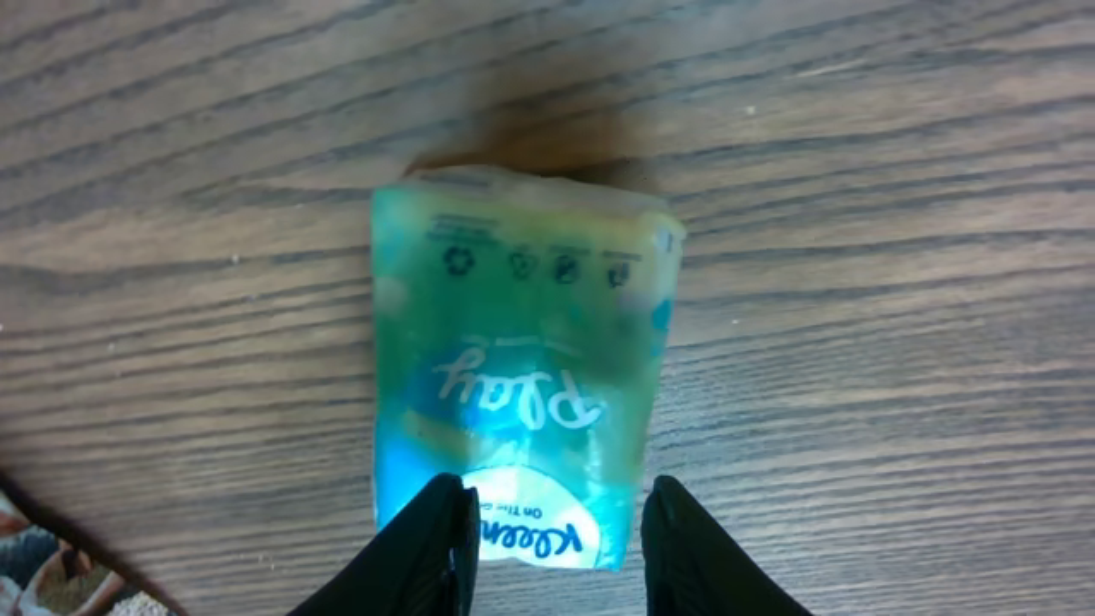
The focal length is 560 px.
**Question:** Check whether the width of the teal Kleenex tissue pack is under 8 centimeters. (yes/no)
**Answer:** Yes.

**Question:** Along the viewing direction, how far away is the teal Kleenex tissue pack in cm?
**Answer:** 9.6 centimeters.

